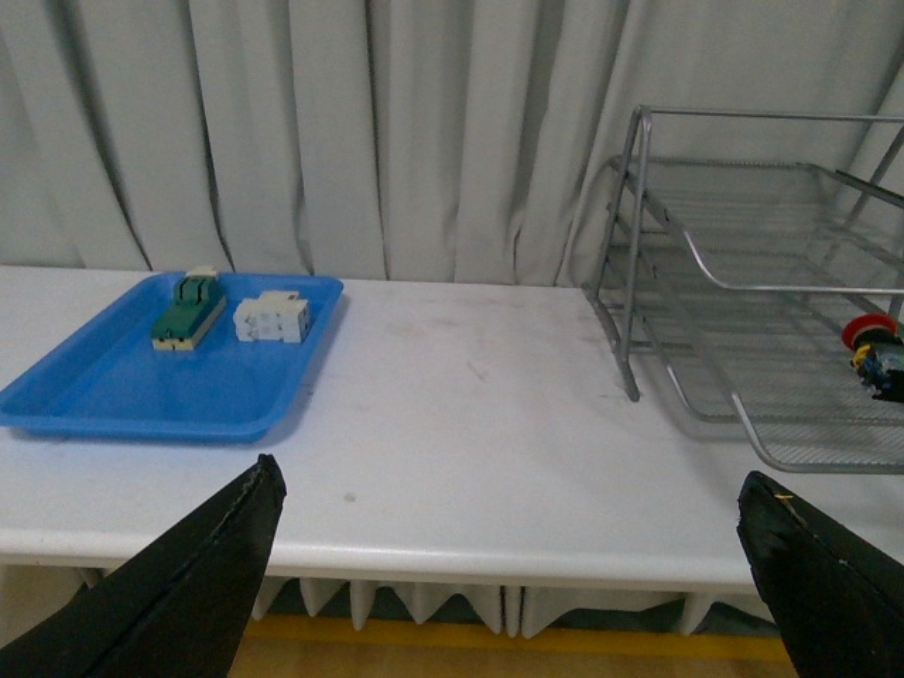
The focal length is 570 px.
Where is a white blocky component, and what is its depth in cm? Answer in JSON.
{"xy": [271, 318], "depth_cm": 65.3}
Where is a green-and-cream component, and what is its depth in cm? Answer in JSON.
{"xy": [188, 312], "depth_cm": 66.4}
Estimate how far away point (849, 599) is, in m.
0.075
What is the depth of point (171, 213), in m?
0.750
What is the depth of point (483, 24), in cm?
59.7
